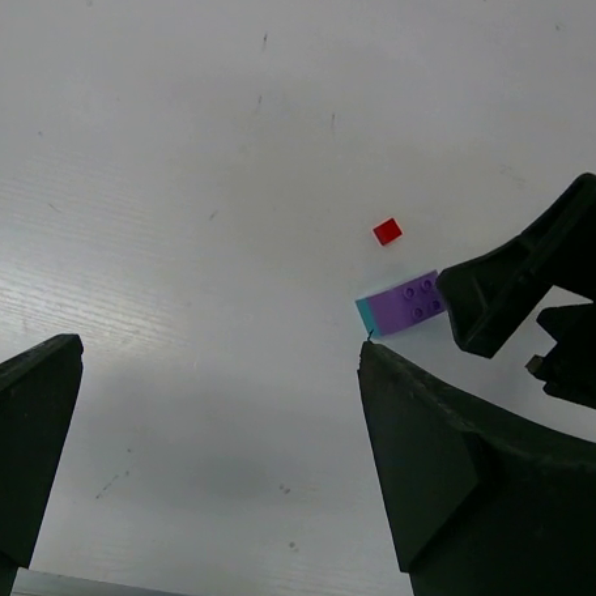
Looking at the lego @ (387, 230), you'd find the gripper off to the left in this shot.
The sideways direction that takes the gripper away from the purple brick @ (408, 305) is left.
